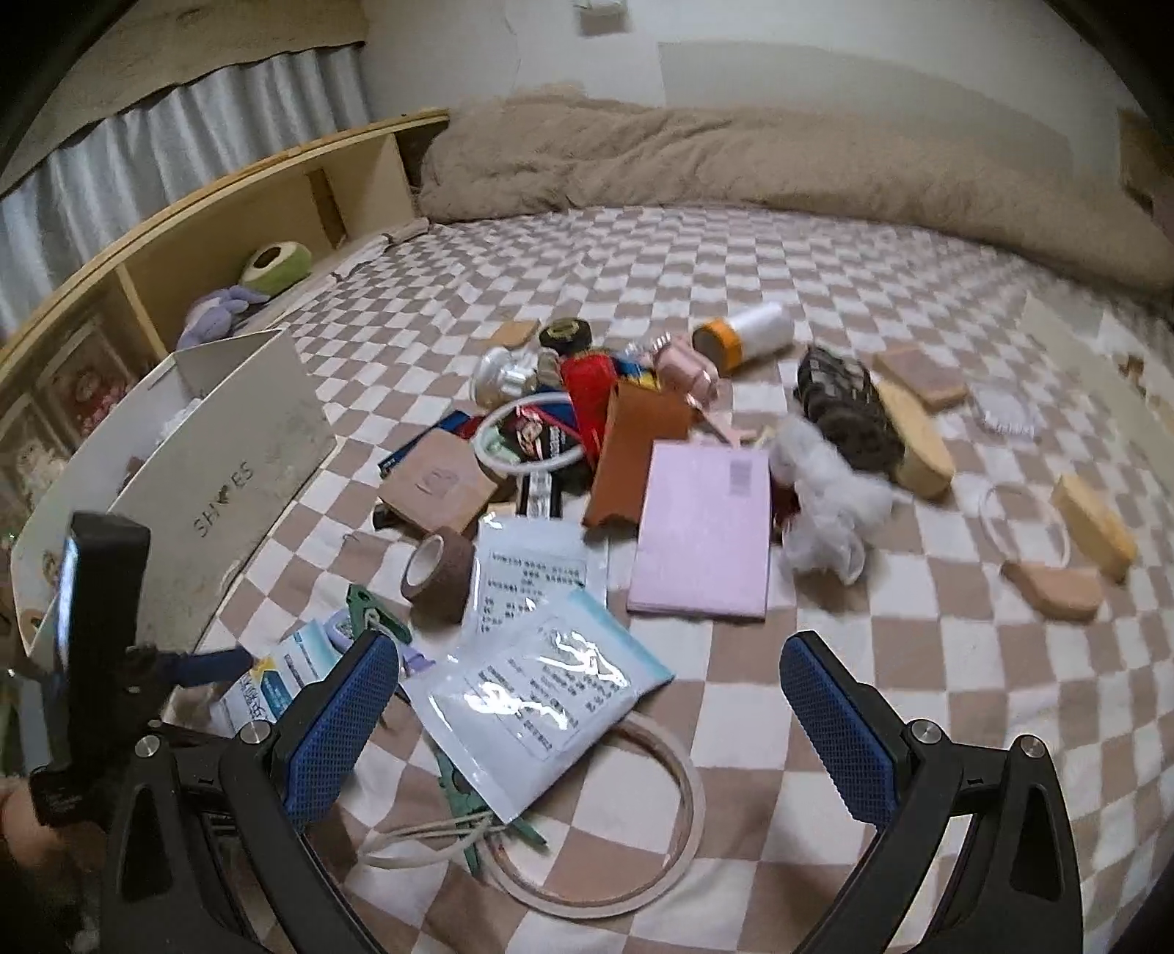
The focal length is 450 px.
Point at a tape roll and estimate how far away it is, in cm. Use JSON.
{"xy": [438, 574], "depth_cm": 20.1}
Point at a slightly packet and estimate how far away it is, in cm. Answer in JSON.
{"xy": [515, 710], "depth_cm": 15.9}
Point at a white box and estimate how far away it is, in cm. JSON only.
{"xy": [213, 488], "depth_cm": 23.1}
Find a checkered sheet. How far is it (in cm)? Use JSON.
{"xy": [931, 627], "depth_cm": 16.6}
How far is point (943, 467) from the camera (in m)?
0.203
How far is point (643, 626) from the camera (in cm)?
20.3
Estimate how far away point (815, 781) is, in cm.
13.7
